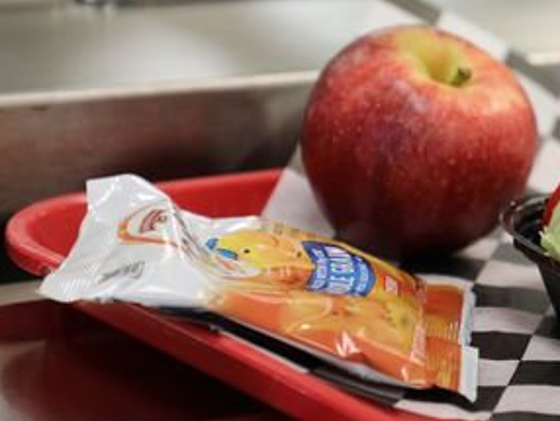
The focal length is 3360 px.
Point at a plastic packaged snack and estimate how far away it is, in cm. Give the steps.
Pixel: (269, 284)
Endpoints: (81, 230), (472, 351)
Size in the image = sqrt((472 - 81)^2 + (351 - 230)^2) = 409 px
Physical size ≈ 12.2 cm
Depth = focal length * physical size / size in the image = 3360 * 12.2 / 409 = 100.2 cm
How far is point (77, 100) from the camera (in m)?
1.143
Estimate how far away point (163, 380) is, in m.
1.037
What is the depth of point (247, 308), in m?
0.982
